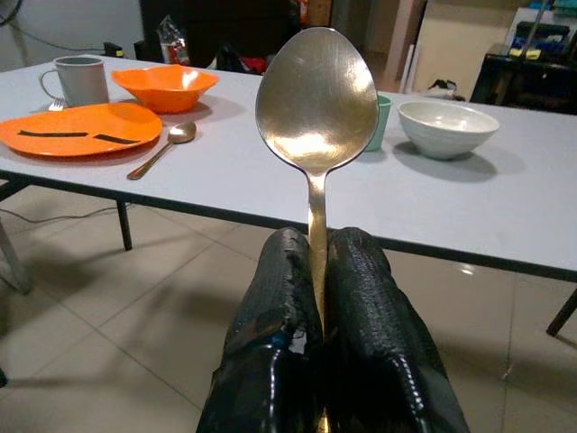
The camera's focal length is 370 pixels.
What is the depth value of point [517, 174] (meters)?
0.546
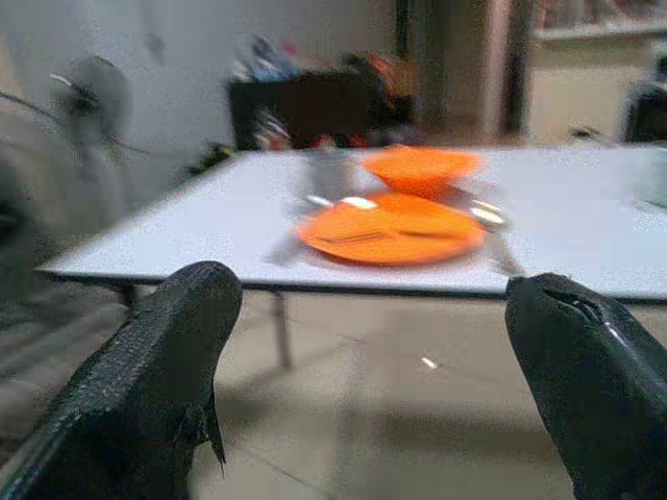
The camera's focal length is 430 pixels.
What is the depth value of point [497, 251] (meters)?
0.504
